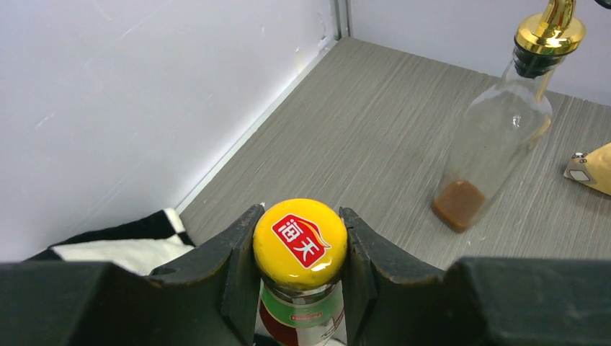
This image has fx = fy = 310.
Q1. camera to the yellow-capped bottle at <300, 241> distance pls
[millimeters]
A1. Approx. 104 millimeters

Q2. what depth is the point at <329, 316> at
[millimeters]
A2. Approx. 133 millimeters

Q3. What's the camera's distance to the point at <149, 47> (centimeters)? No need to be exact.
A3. Approx. 37 centimeters

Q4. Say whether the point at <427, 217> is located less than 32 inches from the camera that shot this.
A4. Yes

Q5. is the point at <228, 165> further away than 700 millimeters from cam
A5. No

